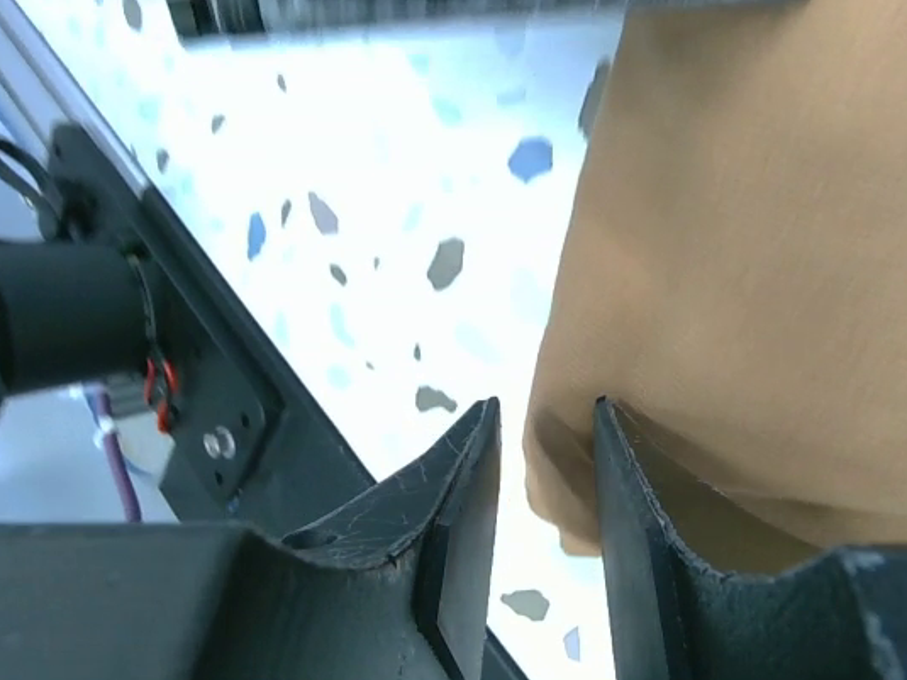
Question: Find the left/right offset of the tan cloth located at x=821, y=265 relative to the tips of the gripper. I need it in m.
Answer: Right 0.050 meters.

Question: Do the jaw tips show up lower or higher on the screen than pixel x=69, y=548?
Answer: Higher.

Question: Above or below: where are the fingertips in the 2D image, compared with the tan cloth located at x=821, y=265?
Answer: Below.

